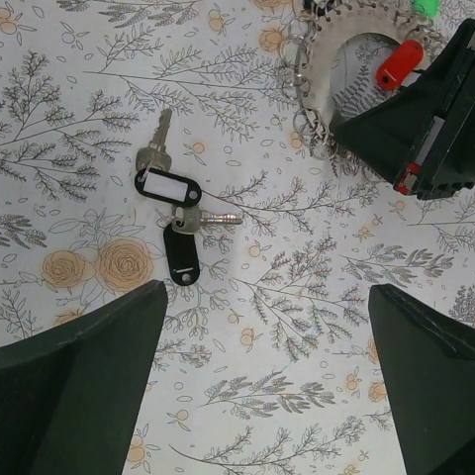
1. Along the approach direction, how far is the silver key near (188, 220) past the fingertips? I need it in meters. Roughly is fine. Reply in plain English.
The along-axis distance from the fingertips to the silver key near (188, 220) works out to 0.12m.
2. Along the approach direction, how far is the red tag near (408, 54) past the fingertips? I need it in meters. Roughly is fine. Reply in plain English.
The along-axis distance from the fingertips to the red tag near (408, 54) works out to 0.25m.
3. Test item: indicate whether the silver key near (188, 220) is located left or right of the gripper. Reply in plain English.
Relative to my fingers, the silver key near (188, 220) is on my left.
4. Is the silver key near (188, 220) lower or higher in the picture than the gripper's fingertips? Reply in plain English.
In the picture, the silver key near (188, 220) appears higher than the gripper's fingertips.
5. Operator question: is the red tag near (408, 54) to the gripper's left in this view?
no
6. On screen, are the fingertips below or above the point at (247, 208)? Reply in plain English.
In the photo, the fingertips are below the point at (247, 208).
